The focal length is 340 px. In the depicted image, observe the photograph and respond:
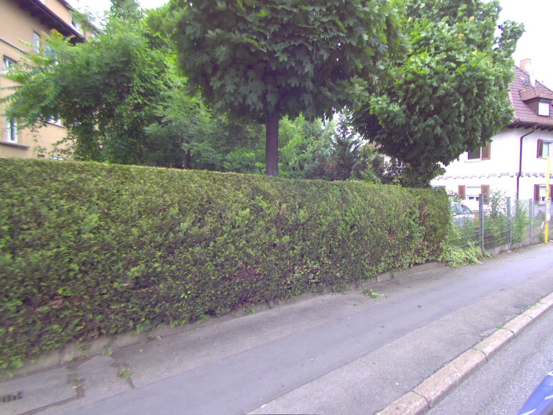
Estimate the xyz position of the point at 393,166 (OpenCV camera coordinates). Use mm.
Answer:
(2922, -971, 8477)

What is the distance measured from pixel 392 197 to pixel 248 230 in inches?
118

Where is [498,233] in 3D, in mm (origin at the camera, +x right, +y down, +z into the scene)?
(6097, 680, 9308)

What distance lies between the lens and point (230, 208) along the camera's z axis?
366 centimetres

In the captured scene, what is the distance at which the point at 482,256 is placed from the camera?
28.9 feet

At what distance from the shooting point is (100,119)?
9.83 m

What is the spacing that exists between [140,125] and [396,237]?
7.84m

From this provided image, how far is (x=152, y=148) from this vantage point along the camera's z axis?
35.7 feet

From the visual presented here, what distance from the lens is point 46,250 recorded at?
104 inches

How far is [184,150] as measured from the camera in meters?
9.85

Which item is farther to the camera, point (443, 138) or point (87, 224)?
point (443, 138)

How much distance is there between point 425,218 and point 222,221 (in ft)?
15.0

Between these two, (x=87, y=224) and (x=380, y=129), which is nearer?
(x=87, y=224)

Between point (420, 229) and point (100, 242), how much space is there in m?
5.59

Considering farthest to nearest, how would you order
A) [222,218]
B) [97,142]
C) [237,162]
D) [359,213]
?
[97,142]
[237,162]
[359,213]
[222,218]

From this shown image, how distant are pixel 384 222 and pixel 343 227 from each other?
3.60 feet

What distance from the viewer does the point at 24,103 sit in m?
9.14

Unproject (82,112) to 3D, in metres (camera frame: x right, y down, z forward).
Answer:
(-5.70, -2.68, 10.16)

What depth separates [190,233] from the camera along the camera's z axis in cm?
337

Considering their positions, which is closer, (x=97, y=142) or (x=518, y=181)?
(x=97, y=142)

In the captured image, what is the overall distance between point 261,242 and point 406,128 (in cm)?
422

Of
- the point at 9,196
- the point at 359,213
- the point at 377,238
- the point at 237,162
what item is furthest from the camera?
the point at 237,162

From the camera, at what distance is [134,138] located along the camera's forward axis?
10279 mm
